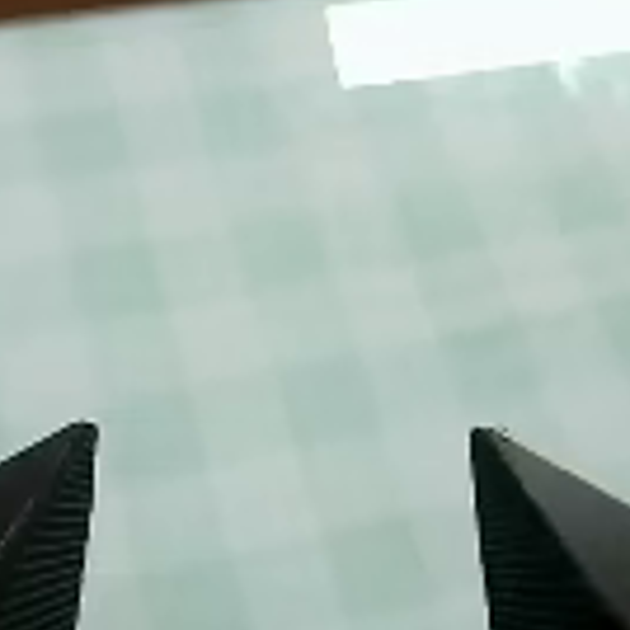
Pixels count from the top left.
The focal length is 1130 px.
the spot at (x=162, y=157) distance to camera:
20 in.
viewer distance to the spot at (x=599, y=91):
22 in.
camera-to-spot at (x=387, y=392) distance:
19 in.
